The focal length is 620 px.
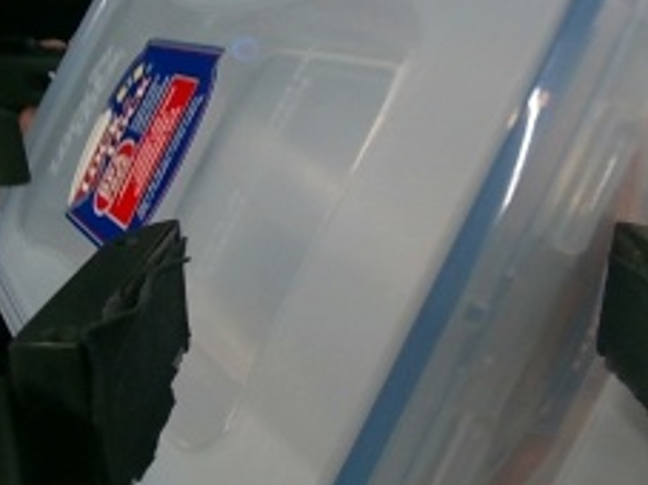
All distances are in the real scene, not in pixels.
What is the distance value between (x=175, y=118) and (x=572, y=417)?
0.123 meters

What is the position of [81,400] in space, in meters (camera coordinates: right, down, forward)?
(-0.028, 0.018, 0.073)

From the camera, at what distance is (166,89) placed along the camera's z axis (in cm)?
17.5

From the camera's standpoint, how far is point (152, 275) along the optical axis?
0.088 metres

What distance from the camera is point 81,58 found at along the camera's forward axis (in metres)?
0.217

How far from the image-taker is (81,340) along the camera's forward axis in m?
0.071

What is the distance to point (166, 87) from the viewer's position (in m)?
0.175

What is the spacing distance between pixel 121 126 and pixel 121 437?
12.5 centimetres

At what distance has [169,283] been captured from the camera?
0.310 ft

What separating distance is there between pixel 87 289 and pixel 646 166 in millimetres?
118

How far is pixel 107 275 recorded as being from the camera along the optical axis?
0.284ft

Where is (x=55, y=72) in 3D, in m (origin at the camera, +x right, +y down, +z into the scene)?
(-0.105, -0.067, 0.243)

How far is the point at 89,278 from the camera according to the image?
8.7 centimetres

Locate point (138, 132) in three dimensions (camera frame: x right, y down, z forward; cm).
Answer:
(-5.2, -3.1, 17.7)

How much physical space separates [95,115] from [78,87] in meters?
0.022

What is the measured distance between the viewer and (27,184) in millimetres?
192
